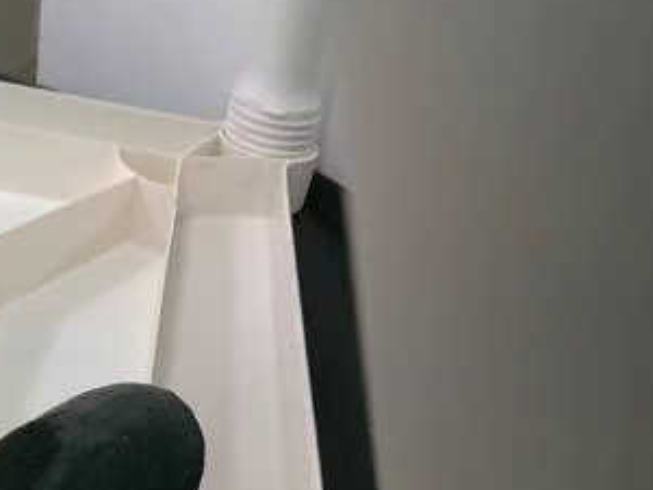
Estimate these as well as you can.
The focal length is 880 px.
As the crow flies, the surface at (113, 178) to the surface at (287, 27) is 107 mm.
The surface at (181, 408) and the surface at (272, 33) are 334 mm apart.
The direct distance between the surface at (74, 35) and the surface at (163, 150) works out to 75 mm.
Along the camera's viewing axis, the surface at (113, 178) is 417 mm out.
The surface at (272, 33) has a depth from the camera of 413 mm.
